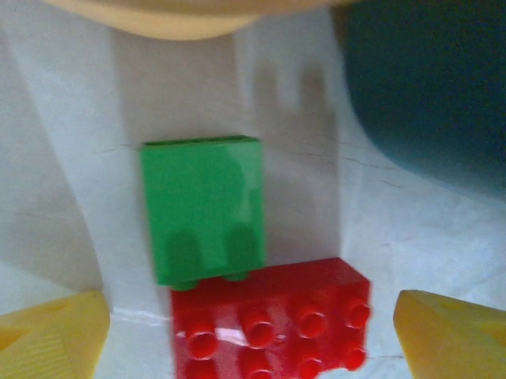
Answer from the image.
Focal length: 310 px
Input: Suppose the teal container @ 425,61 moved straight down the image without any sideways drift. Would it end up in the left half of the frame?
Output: no
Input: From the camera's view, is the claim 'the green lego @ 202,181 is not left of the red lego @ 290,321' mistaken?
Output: yes
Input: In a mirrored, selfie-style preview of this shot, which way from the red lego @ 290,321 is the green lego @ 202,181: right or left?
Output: right
